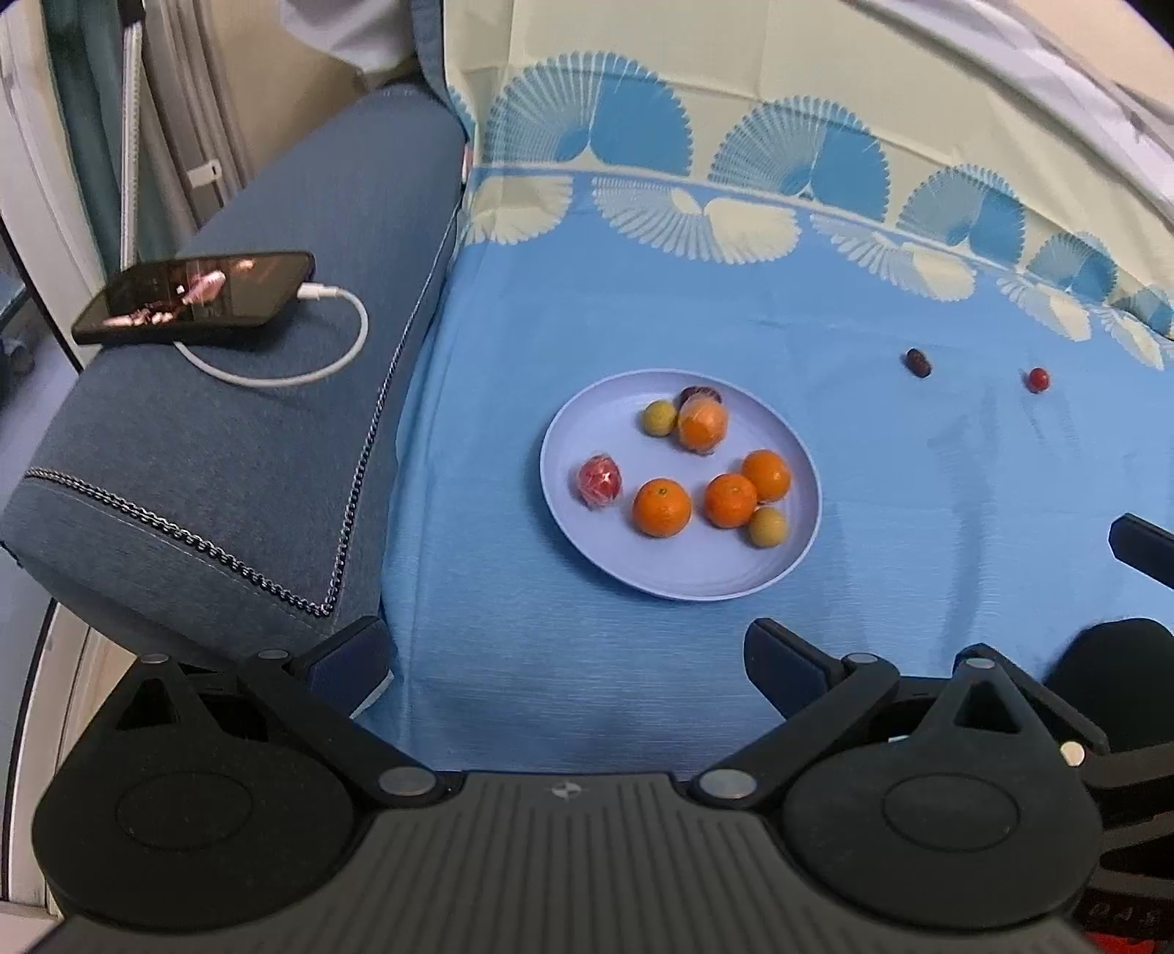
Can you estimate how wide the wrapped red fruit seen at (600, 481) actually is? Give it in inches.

roughly 1.3 in

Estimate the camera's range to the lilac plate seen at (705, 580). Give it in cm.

roughly 34.6 cm

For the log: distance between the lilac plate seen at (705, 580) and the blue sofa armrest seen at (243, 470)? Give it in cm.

roughly 28.1 cm

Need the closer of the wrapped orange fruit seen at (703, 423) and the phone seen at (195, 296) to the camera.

the phone

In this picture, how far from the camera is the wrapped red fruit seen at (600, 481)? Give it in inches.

roughly 14.2 in

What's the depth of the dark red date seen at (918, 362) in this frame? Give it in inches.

roughly 18.8 in

